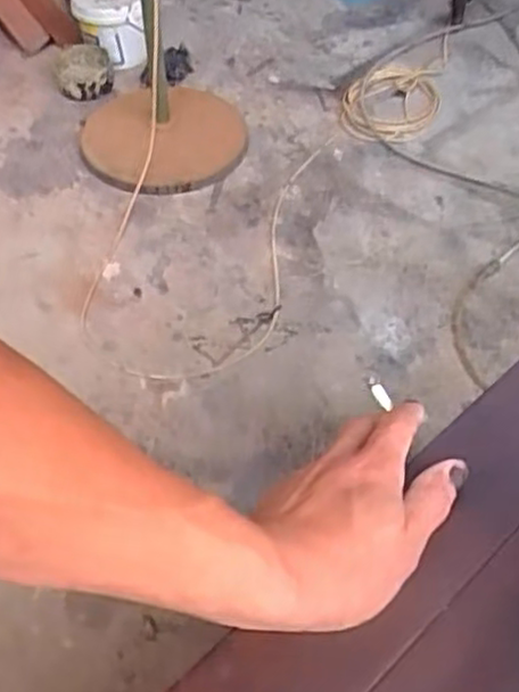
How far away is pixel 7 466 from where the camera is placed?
0.253m

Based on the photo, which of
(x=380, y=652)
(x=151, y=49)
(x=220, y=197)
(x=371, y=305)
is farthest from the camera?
(x=151, y=49)

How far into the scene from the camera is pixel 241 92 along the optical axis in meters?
1.998

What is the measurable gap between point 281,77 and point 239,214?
0.507 metres

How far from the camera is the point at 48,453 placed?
265mm

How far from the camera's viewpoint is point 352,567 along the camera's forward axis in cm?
35.9

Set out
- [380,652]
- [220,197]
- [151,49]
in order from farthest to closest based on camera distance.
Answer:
[151,49], [220,197], [380,652]

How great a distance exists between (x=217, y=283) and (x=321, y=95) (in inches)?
25.03

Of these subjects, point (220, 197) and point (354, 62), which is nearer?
point (220, 197)

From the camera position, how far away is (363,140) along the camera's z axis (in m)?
1.844

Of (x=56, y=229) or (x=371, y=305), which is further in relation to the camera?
(x=56, y=229)

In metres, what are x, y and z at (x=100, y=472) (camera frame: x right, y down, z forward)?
(-0.055, 0.044, 0.281)

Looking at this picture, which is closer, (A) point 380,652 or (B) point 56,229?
(A) point 380,652

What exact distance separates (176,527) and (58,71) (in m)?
2.010

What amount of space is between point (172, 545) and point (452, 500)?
170 mm

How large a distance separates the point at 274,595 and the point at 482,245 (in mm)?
1418

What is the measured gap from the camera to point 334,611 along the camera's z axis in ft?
1.175

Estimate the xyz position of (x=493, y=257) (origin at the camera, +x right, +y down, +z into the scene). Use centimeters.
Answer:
(47.8, -18.1, 162.5)

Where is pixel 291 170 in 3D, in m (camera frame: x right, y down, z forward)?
(0.076, -0.409, 1.845)

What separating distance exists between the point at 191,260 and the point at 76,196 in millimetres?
373

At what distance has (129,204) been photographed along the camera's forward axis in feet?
5.923

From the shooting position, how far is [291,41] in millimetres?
2143

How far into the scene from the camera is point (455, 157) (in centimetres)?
177.9
